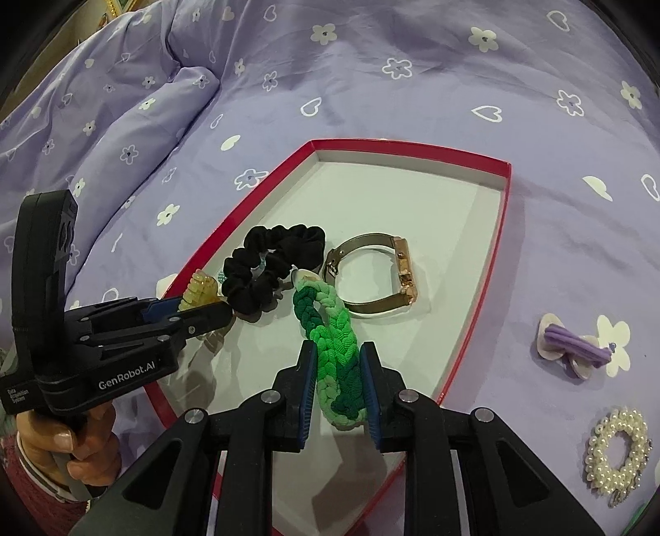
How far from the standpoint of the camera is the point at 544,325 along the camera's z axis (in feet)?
0.354

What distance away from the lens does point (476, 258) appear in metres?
0.147

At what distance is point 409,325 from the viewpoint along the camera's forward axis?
138 mm

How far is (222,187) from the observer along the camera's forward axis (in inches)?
10.93

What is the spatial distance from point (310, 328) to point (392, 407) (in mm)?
70

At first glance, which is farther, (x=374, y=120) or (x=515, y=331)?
(x=374, y=120)

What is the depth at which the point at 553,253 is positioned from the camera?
0.127 meters

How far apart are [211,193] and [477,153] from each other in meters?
0.303

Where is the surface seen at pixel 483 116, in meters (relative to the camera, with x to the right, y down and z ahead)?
(0.159, -0.178, 0.195)

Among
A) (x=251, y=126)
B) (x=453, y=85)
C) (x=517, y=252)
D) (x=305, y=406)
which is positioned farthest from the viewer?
(x=251, y=126)

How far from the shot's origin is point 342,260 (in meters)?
0.178

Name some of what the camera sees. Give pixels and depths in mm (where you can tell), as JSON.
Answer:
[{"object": "green braided hair tie", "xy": [334, 342]}, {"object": "pearl scrunchie", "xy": [619, 450]}, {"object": "red-rimmed box lid", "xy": [487, 264]}, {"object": "folded quilt", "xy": [103, 124]}, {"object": "gold watch", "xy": [396, 276]}, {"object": "black scrunchie", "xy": [268, 264], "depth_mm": 170}]

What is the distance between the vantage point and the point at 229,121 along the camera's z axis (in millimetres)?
375

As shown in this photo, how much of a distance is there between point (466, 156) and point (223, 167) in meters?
0.304

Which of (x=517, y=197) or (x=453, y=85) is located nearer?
(x=517, y=197)

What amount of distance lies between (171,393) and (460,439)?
0.648ft

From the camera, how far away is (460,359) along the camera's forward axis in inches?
3.76

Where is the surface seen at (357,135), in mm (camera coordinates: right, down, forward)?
(26, -168, 253)
